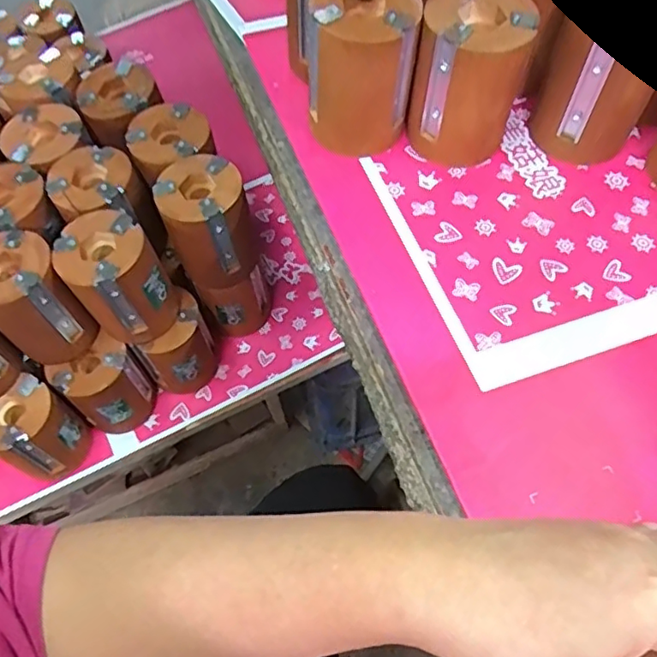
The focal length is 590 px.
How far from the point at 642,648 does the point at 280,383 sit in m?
0.514

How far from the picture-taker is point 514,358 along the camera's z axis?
15.91 inches

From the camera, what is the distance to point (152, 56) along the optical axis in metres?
1.016

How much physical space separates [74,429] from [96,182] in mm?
248

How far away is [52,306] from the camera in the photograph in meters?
0.526

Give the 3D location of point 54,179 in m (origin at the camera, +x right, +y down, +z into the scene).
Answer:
(-0.255, -0.136, 0.567)

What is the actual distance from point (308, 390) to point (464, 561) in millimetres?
853

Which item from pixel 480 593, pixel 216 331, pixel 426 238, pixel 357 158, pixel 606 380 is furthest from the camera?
pixel 216 331

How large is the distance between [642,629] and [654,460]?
0.215 m

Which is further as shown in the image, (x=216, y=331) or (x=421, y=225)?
(x=216, y=331)

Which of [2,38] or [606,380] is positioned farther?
[2,38]

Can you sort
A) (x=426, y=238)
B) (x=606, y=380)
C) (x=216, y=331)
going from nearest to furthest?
(x=606, y=380)
(x=426, y=238)
(x=216, y=331)

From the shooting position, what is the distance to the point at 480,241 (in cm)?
46.1

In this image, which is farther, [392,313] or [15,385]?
[15,385]

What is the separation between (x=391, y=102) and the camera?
480mm

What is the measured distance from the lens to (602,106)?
0.459 metres

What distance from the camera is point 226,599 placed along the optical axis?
208 mm

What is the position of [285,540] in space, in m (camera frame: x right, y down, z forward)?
(-0.016, 0.080, 0.217)

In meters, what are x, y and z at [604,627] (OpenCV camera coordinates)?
(0.088, 0.095, 0.179)

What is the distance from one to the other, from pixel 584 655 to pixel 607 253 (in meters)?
0.341

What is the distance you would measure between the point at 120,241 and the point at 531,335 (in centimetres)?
34.4

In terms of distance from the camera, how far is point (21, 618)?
0.693 ft

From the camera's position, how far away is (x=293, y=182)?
50.3cm
